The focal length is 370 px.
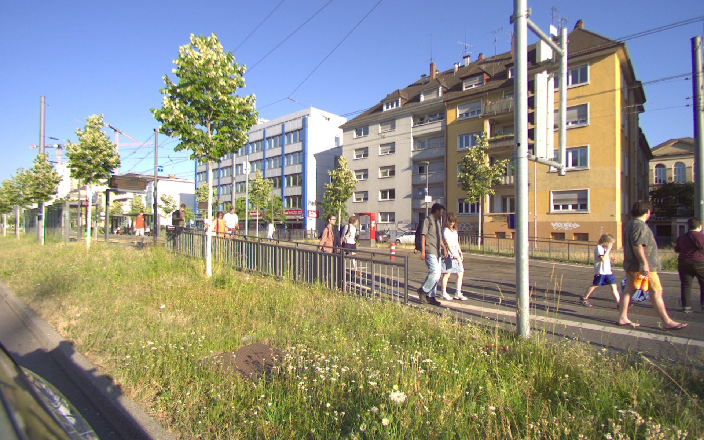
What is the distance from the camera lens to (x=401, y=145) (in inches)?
1708

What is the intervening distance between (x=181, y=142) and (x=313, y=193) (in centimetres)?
4835

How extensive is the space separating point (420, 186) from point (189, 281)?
3708 centimetres

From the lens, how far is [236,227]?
43.7ft

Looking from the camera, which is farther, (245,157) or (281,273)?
(245,157)

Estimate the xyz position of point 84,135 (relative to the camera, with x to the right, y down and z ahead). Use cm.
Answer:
(-1035, -319, 1445)

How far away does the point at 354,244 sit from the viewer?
9481mm

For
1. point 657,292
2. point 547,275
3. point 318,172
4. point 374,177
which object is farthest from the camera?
point 318,172

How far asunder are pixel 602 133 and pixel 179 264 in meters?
31.2

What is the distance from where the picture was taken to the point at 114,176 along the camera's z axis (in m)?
17.9

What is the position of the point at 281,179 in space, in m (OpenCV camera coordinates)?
(-10.33, -6.05, 58.34)

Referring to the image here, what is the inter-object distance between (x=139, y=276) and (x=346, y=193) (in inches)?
702

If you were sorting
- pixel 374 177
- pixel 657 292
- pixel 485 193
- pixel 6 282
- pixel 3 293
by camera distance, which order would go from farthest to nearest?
pixel 374 177 → pixel 485 193 → pixel 6 282 → pixel 3 293 → pixel 657 292

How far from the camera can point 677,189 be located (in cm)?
6811

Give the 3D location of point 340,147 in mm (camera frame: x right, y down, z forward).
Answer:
(-1054, -11472, 60404)

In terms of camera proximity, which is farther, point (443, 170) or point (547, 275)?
point (443, 170)

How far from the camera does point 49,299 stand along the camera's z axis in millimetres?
6640

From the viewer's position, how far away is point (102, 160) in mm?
14628

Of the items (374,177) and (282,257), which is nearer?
(282,257)

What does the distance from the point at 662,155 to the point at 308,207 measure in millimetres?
77473

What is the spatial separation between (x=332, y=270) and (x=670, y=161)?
9925 centimetres

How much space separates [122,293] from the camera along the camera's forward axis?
7408mm

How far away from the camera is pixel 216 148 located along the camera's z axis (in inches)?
316
